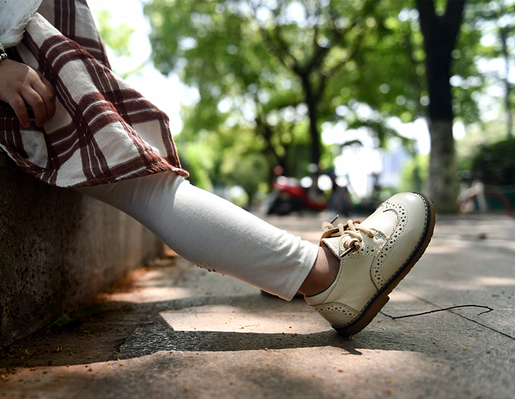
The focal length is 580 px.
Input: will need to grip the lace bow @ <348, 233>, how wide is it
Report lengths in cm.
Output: Approximately 5.1 centimetres
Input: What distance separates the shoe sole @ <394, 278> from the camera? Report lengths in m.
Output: Approximately 0.581 metres
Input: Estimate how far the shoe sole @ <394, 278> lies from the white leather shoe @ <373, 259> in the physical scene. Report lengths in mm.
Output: Approximately 29 millimetres
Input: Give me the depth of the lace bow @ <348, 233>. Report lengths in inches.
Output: Approximately 23.4 inches
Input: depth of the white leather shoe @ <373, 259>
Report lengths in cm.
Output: Approximately 58.1 centimetres
